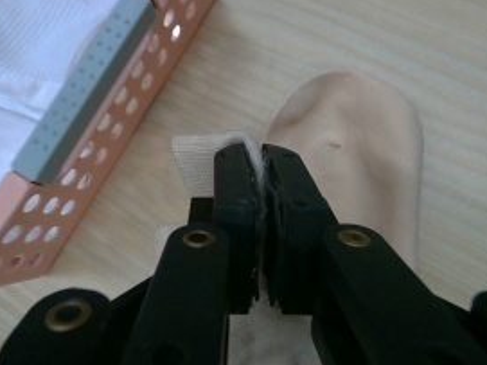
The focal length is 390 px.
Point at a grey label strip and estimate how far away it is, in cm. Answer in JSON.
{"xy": [58, 130], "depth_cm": 13.6}
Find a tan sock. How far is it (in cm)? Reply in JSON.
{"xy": [347, 123], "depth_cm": 19.2}
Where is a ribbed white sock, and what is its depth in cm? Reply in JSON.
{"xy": [18, 40], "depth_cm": 22.3}
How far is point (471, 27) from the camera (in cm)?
20.5
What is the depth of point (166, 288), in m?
0.06
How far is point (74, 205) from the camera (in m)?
0.20
